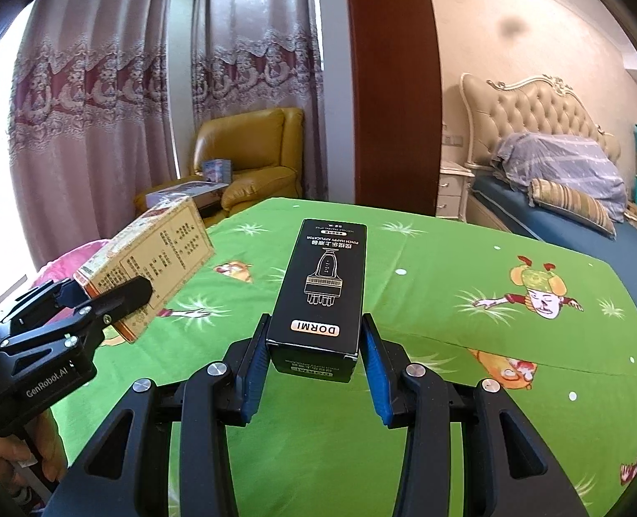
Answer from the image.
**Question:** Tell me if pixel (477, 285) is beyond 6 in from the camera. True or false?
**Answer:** True.

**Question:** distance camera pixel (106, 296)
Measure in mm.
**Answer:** It's roughly 100 mm from the lens.

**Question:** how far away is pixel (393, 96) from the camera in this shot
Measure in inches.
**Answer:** Estimated at 24 in.

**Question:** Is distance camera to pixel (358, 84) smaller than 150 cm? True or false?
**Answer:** True.

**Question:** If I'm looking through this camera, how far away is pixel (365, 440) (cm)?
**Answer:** Roughly 13 cm from the viewpoint.

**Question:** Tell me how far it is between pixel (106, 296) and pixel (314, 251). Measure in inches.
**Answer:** Close to 5 in.

